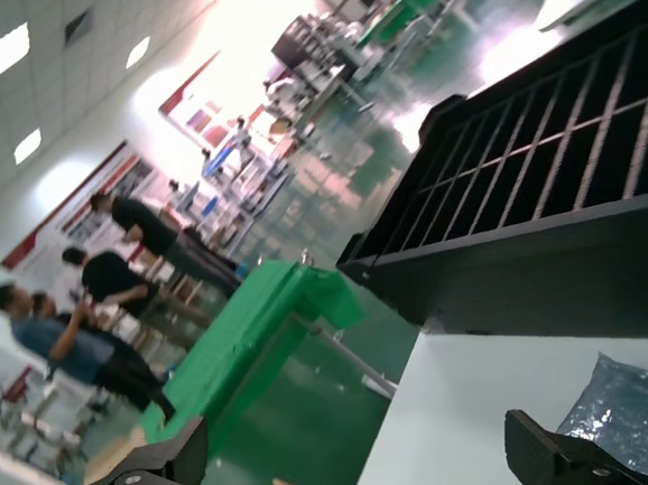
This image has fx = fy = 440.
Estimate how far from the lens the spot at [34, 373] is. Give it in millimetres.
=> ~6285 millimetres.
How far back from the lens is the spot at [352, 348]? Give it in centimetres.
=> ~225.7 centimetres.
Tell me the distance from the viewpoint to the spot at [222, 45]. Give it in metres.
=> ~8.071 metres.
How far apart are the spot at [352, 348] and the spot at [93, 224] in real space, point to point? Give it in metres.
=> ~6.260 metres.
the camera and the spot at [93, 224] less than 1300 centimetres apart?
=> Yes.
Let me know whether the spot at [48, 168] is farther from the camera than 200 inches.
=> Yes.
